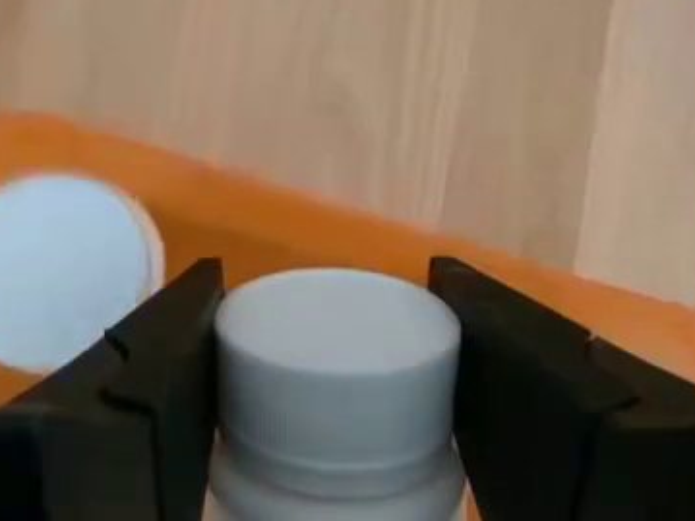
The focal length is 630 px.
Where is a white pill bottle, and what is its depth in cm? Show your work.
Pixel: (339, 337)
Opposite edges: (219, 395), (452, 395)
Size in pixels = 452 − 219 = 233 px
True size ≈ 3.0 cm
Depth = focal length × true size / size in pixels = 630 × 3.0 / 233 = 8.1 cm
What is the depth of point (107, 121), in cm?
18.7
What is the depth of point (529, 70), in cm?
20.8
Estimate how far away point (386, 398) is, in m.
0.077
